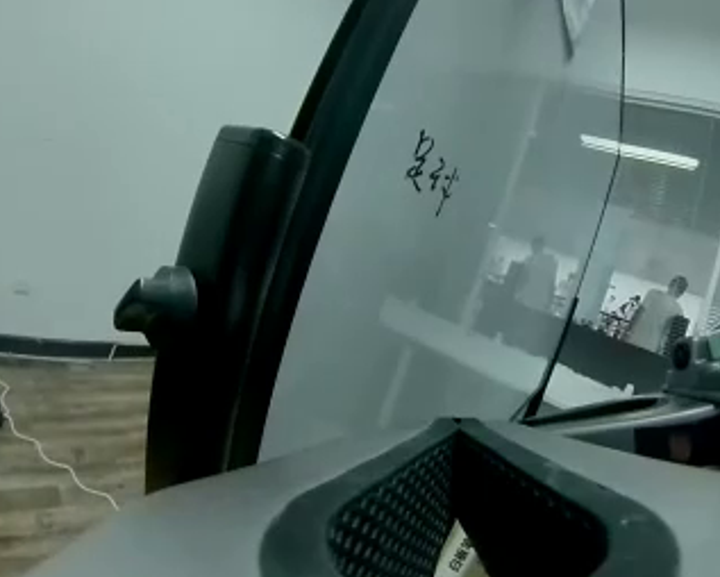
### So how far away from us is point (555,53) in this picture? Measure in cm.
22.8

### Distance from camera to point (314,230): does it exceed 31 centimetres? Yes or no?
No.

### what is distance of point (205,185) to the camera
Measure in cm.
10.1

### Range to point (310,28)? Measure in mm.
1781

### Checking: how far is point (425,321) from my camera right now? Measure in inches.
8.7

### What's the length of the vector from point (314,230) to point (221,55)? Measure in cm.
200.2

